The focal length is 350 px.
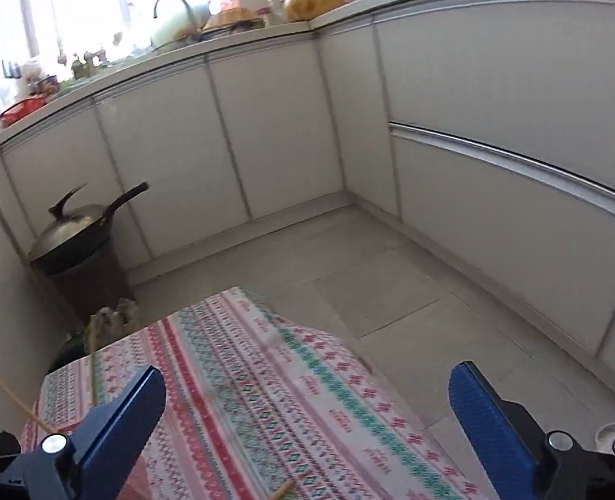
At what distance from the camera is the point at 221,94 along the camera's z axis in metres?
1.10

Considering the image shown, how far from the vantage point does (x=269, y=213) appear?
135.5 centimetres

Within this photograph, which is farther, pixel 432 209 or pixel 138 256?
pixel 138 256

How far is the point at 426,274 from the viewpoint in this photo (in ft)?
3.25

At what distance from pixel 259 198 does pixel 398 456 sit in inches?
44.11

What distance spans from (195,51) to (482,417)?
122.6 centimetres

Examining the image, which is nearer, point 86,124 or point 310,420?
point 310,420

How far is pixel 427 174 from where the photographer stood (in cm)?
87.7

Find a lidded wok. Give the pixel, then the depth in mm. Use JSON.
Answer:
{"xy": [79, 230], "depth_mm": 829}

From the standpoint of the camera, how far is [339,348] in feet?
1.55

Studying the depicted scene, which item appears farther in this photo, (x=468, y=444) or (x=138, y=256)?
(x=138, y=256)

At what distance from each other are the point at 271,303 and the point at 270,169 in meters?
0.52

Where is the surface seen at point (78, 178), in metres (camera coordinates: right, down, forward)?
(-0.782, -0.257, 1.009)

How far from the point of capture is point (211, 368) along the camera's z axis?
47.1 centimetres

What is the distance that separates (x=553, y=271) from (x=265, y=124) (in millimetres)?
1013

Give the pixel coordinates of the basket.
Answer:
[132, 489]

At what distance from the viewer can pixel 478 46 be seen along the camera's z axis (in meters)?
0.53

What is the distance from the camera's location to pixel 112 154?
1.03 m

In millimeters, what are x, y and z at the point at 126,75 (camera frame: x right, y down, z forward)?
(-586, -578, 942)
